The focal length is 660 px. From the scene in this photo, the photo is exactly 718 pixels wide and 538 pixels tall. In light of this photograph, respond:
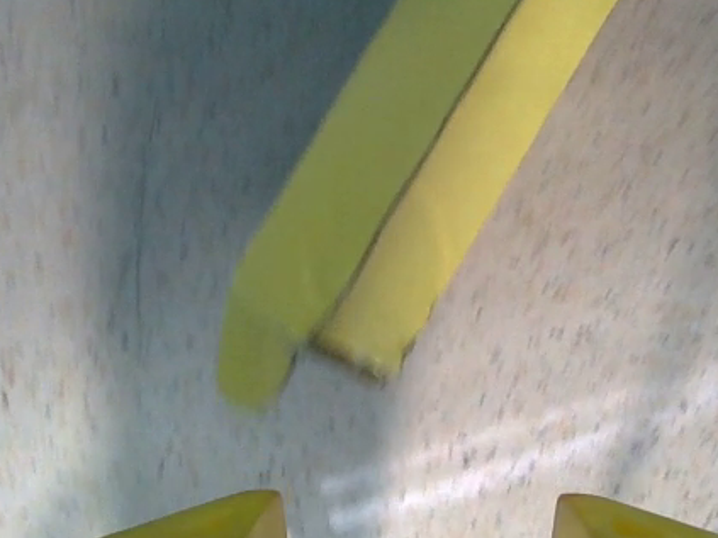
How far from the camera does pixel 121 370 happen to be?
0.275 meters

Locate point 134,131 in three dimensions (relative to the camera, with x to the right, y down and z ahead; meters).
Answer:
(-0.087, -0.054, 0.266)

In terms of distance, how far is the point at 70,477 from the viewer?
0.917 ft

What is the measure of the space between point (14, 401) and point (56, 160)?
9.9cm

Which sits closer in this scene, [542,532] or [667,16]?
[667,16]

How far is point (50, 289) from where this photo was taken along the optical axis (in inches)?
10.69

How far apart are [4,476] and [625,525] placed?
0.275 metres

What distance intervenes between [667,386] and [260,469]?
181mm

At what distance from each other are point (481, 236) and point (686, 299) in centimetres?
9.6

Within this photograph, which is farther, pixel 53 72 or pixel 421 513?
pixel 421 513

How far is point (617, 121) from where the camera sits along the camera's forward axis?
268 mm

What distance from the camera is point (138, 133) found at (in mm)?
266

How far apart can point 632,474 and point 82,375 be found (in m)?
0.239

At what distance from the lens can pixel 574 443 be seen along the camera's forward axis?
282mm

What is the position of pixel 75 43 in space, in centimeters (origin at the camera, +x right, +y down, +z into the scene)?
(-10.8, -8.6, 26.2)

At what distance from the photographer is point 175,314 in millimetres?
273

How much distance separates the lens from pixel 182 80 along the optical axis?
0.264m

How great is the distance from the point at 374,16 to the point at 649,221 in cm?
14.2

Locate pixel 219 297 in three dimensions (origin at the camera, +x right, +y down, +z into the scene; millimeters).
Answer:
(-56, 12, 273)

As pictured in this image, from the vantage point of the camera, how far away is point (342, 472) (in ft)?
0.924

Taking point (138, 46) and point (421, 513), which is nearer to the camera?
point (138, 46)
